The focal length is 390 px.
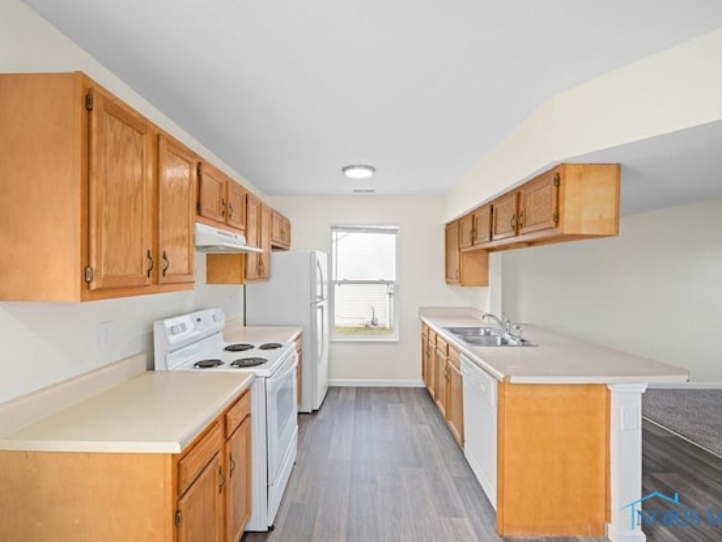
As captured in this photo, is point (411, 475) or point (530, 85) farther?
point (411, 475)

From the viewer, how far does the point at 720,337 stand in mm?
4956

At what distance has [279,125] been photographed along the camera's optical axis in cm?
258

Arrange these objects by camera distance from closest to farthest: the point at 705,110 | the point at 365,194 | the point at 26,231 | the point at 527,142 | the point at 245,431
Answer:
the point at 26,231 < the point at 705,110 < the point at 245,431 < the point at 527,142 < the point at 365,194

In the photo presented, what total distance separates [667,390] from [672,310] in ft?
3.23

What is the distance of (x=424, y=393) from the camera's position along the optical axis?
15.6 feet

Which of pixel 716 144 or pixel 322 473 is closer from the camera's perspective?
pixel 716 144

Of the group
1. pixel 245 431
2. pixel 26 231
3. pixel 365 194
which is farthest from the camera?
pixel 365 194

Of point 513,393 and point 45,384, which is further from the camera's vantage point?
point 513,393

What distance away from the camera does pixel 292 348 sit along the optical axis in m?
2.87

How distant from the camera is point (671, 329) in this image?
496 centimetres

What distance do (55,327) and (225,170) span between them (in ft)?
7.76

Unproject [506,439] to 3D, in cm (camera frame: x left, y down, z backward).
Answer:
(-83, 96, -223)

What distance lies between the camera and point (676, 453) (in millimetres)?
3256

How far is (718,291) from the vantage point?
16.3 feet

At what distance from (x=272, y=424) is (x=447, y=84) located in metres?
2.13

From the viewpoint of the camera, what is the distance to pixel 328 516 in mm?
2370

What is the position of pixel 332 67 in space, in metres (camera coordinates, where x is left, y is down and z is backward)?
(0.14, -0.96, -1.85)

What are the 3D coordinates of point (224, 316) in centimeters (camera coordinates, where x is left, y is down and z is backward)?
(119, 39, -336)

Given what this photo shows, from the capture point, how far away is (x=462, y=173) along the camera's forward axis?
3.90 meters

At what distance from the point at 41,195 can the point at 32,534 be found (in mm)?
1135

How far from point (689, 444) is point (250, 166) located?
4590 mm

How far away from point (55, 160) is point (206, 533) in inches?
59.3
